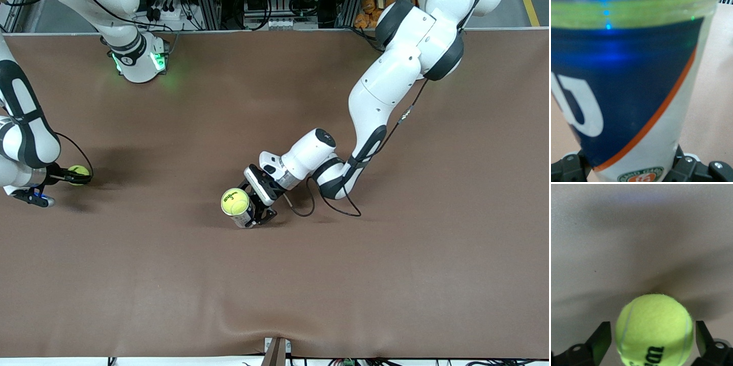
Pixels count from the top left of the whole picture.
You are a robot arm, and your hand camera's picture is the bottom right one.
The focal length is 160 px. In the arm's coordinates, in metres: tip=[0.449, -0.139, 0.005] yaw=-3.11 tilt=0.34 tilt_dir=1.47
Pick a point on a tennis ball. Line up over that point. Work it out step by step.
Tennis ball: pixel (654, 328)
Going straight down, the gripper lands at: (654, 316)
Error right in the image ≈ 0.005 m
Error up in the image ≈ 0.039 m, ignoring height (the point only appears below the landing spot because of the viewpoint)
Image right, in the arm's axes = (cos(yaw), sin(yaw)) = (cos(-3.11), sin(-3.11)) = (-1.000, -0.032)
Image up, in the arm's axes = (-sin(yaw), cos(yaw)) = (0.032, -1.000)
Move = error right × image right + error up × image up = 0.005 × (-1.000, -0.032) + 0.039 × (0.032, -1.000) = (-0.004, -0.039) m
New position = tip + move = (0.449, -0.139) + (-0.004, -0.039) = (0.445, -0.178) m
Length of the move = √((-0.004)² + (-0.039)²) = 0.039 m
Lined up before the move (within 0.02 m)? 0.039 ≥ 0.02, so no
